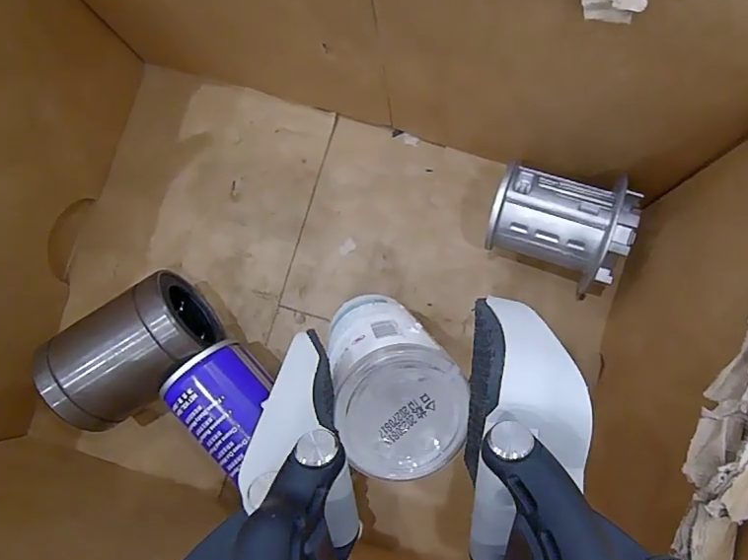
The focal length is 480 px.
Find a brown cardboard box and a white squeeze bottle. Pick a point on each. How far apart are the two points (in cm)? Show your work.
Brown cardboard box: at (110, 72), depth ~ 24.0 cm
White squeeze bottle: at (399, 386), depth ~ 10.7 cm
Offset in the image plane ~ 21.5 cm
Depth offset = 24.0 - 10.7 = 13.3 cm
Total distance = sqrt(offset in the image plane**2 + depth offset**2) = sqrt(21.5**2 + 13.3**2) = 25.3 cm
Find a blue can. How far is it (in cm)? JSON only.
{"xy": [219, 390], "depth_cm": 21.4}
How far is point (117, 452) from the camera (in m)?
0.256
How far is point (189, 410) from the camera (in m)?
0.215
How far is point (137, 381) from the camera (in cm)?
21.5
